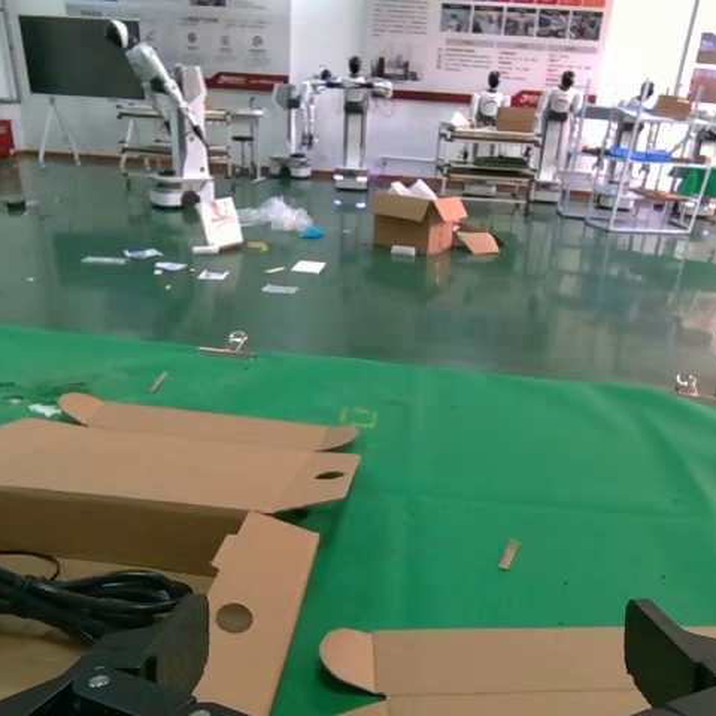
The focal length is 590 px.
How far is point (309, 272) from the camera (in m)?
3.594
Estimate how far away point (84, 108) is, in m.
5.689
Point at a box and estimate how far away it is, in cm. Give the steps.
Pixel: (416, 223)
Edge pixels: (375, 220), (453, 227)
Span in pixels = √((453 − 375)² + (227 − 220)²) = 78 px
Real span ≈ 55.2 cm
Depth = focal length × real span ÷ span in pixels = 590 × 55.2 ÷ 78 = 417.5 cm
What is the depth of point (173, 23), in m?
5.330
